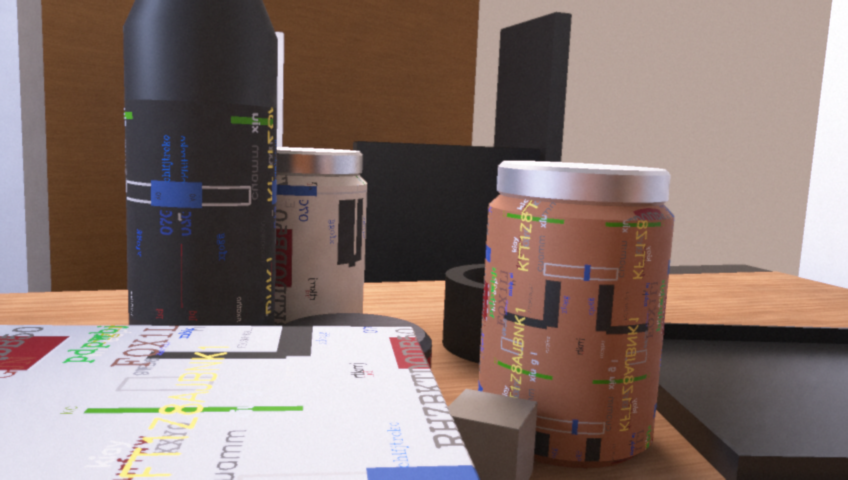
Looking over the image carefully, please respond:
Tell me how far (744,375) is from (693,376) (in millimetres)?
34

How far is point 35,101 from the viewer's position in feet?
6.359

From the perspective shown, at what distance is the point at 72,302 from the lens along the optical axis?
1.757 feet

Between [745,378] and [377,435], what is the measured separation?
0.319m

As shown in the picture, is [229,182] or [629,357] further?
[229,182]

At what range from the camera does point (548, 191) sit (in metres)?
0.283

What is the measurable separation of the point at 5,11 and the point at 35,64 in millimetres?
243

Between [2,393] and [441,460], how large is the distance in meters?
0.125

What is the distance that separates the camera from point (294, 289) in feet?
1.340

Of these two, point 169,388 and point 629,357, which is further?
point 629,357

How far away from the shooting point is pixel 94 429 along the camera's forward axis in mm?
171

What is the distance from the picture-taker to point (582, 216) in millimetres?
277

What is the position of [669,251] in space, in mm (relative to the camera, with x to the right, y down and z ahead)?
(106, 5, 298)

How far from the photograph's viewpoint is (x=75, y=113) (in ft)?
10.486

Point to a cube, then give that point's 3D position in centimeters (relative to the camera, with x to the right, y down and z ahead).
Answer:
(497, 433), at (2.8, 7.3, 26.1)

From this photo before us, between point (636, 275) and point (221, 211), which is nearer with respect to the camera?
point (636, 275)

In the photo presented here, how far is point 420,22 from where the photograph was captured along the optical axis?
16.530ft

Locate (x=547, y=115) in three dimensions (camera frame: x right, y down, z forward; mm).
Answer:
(373, -376, 2083)
